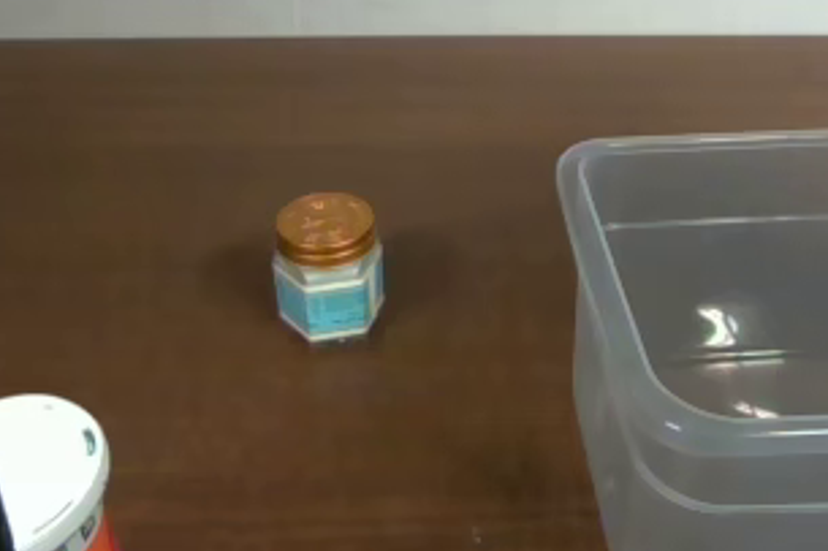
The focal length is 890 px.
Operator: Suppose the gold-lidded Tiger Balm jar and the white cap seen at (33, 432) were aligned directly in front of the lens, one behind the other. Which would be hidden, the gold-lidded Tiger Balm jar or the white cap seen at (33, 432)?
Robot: the gold-lidded Tiger Balm jar
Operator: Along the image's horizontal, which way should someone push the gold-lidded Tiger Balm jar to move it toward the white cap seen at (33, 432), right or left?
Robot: left
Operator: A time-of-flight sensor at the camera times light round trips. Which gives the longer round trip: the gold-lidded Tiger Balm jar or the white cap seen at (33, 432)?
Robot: the gold-lidded Tiger Balm jar
